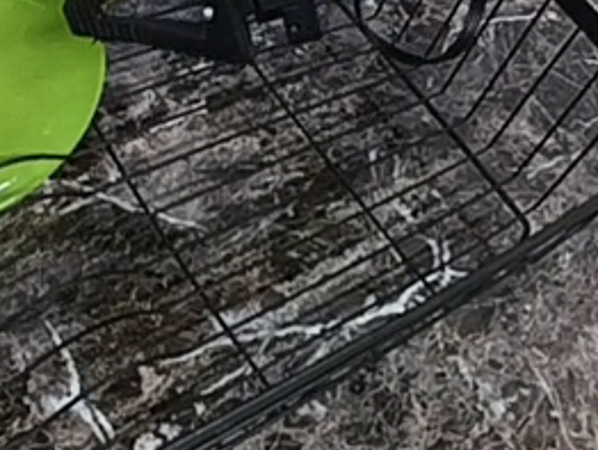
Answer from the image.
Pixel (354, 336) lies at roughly 438 mm from the camera.
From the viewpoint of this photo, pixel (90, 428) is 367 mm away.
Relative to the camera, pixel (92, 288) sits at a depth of 407 mm.
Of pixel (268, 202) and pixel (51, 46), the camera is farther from pixel (268, 202).
